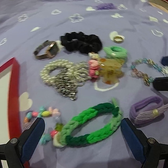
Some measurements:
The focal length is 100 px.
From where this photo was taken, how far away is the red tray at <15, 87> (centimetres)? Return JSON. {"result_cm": 16.3}
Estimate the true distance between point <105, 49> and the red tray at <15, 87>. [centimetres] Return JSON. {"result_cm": 17.8}
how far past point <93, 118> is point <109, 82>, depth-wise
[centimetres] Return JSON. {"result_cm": 2.9}
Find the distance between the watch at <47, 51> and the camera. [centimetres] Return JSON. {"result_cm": 20.3}
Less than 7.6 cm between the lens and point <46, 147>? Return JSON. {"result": false}
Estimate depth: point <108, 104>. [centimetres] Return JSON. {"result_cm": 12.1}
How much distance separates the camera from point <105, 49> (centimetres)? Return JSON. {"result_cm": 17.8}
